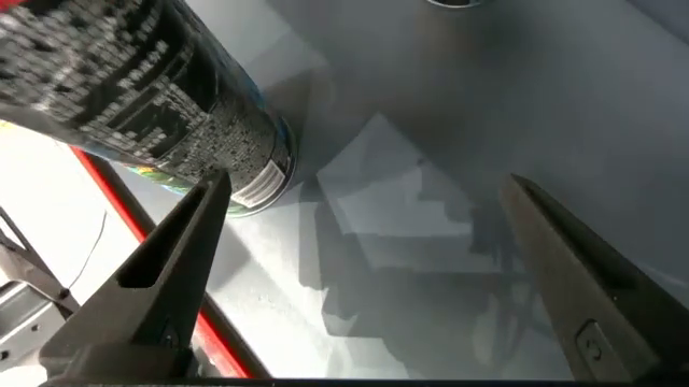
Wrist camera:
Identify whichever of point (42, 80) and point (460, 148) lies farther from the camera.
point (460, 148)
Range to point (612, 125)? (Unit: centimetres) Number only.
20.8
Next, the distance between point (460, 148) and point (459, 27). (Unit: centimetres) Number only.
8.4
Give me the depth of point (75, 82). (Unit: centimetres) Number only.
8.0
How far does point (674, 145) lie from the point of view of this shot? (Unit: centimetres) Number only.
20.3
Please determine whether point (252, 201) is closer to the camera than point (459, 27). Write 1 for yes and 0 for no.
1
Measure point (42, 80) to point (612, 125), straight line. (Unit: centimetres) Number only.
26.3
